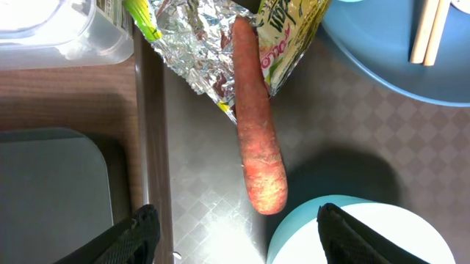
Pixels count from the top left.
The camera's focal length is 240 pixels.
**Is the foil wrapper at pixel (195, 50) within a radius of 7 centimeters around the gripper fingertips?**
No

